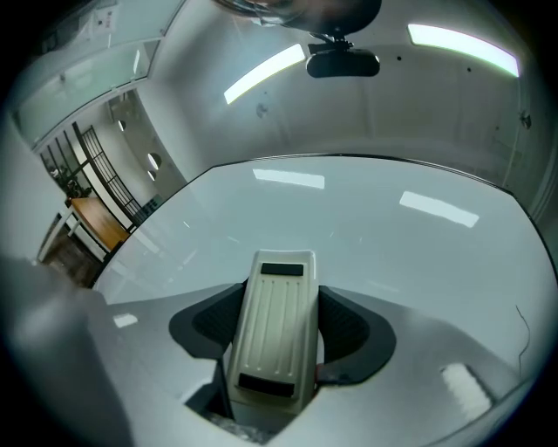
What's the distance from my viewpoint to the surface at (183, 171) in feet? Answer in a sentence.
Measured from the camera, the surface at (183, 171) is 6.7 ft away.

